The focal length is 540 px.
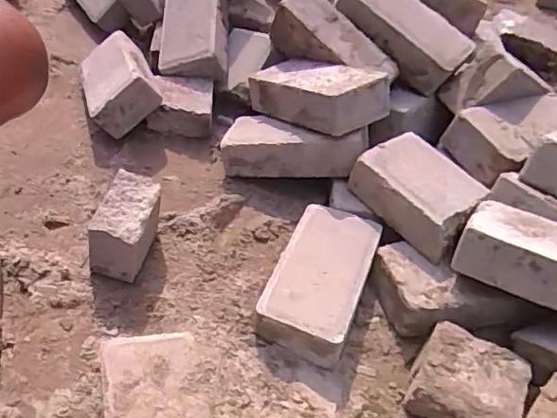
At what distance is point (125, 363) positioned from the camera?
548 millimetres

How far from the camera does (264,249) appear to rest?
76.8 centimetres

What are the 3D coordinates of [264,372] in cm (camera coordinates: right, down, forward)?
(-1.9, 19.4, 64.3)

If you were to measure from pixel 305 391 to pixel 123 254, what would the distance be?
26.9 cm

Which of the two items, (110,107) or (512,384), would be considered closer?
(512,384)

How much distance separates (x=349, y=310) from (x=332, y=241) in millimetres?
109

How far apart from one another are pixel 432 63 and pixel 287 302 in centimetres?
41.6

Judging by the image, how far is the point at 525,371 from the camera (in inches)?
25.50

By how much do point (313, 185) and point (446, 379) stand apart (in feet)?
1.053

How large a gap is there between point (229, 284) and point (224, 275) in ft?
0.056

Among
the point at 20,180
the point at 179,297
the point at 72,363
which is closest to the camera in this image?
the point at 72,363

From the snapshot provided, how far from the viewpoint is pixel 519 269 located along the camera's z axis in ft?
2.114

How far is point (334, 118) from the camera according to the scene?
0.751m

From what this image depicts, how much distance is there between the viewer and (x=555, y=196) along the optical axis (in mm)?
730

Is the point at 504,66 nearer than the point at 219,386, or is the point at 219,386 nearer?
the point at 219,386

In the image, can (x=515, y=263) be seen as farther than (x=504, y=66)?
No

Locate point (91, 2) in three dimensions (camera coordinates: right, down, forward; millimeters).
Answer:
(-398, -440, 1086)

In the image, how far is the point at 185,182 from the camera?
0.825m

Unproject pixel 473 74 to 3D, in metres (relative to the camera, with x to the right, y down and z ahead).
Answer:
(0.279, -0.198, 0.842)

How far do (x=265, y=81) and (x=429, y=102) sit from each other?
0.261 metres

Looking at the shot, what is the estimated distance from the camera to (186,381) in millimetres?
552

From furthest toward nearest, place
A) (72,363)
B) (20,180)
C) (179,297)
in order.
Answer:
(20,180) → (179,297) → (72,363)

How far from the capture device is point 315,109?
0.768 meters
